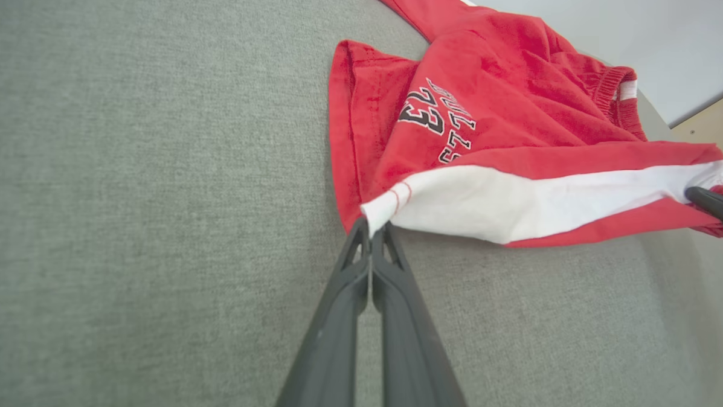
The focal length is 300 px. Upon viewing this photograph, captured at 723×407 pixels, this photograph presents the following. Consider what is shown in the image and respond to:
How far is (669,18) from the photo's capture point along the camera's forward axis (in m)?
0.594

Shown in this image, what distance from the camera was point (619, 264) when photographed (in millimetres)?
201

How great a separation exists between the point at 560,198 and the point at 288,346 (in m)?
0.168

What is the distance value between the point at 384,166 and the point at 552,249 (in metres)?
0.125

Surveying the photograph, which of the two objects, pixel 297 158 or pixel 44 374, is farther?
pixel 297 158

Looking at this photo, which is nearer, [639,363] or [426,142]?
[426,142]

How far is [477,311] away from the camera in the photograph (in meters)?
0.140

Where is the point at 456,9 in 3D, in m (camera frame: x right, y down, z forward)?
(0.083, -0.169, 0.249)

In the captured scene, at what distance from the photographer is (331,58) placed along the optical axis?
0.558 feet

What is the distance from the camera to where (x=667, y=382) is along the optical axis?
0.590ft

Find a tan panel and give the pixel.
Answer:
(721, 116)

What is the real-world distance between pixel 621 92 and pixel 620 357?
0.234 m

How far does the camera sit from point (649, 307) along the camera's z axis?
199 millimetres

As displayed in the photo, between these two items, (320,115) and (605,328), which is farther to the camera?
(605,328)

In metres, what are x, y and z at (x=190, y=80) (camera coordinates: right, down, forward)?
(-0.077, -0.055, 0.130)

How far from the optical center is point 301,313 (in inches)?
4.31

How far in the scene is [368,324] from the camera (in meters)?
0.117

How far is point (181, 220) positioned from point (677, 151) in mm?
307
